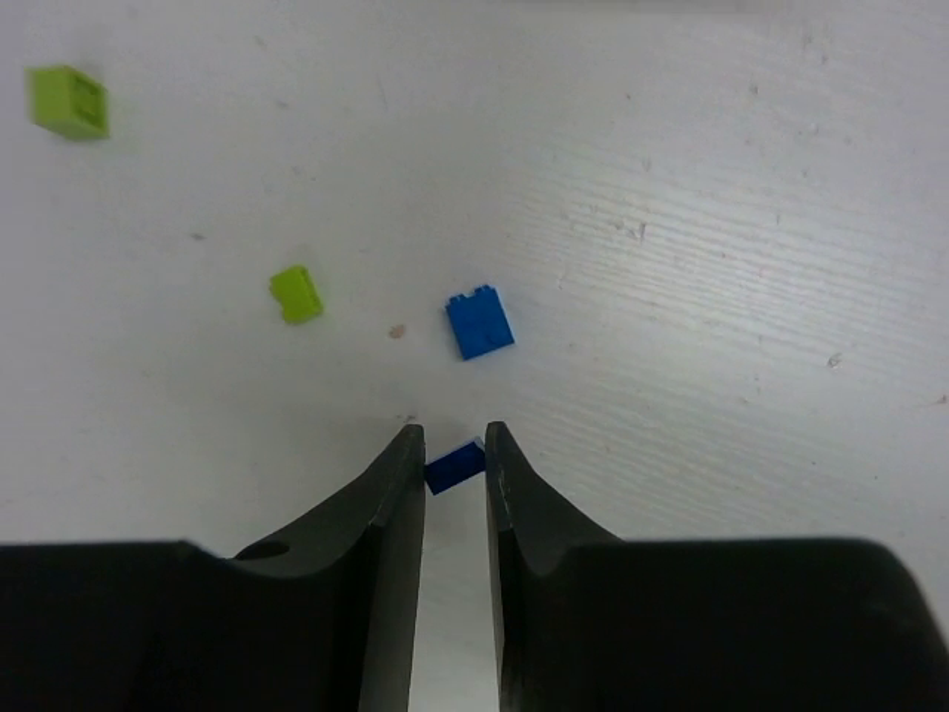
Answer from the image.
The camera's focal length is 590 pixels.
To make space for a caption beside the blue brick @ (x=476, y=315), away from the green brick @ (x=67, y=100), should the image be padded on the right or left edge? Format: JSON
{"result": "right"}
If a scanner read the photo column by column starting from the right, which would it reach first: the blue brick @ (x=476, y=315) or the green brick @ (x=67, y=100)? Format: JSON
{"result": "the blue brick"}
